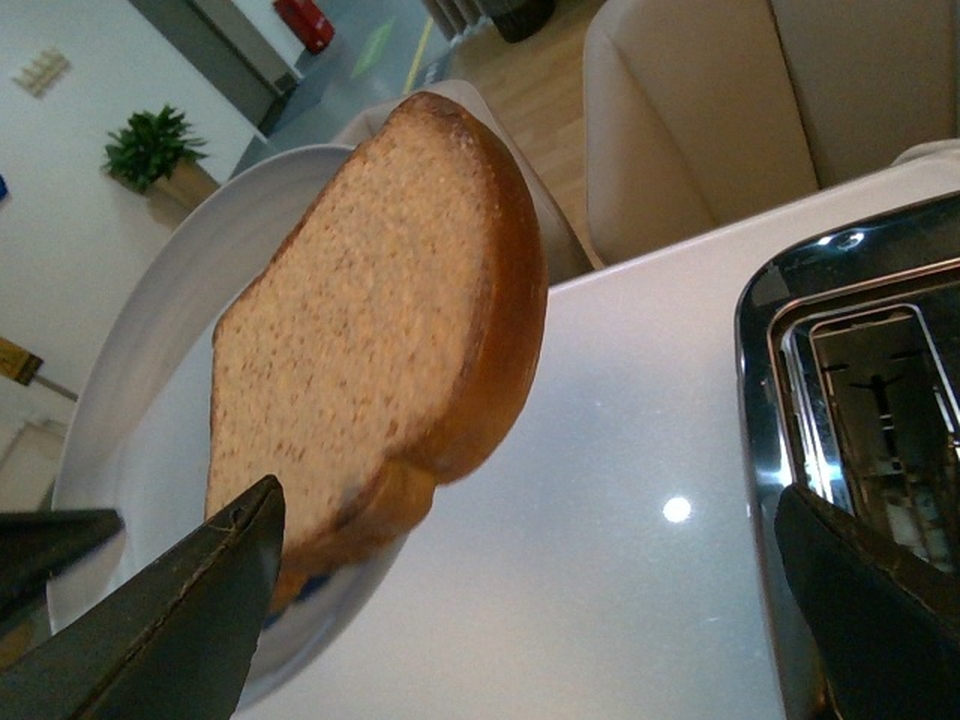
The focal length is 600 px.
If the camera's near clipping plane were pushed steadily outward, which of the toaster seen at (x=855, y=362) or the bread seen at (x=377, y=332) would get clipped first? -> The bread
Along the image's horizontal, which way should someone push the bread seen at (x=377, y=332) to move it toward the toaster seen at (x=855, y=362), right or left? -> Right
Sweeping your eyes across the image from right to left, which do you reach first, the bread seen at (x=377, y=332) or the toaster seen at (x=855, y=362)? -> The toaster
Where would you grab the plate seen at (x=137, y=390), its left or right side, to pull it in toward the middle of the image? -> Right
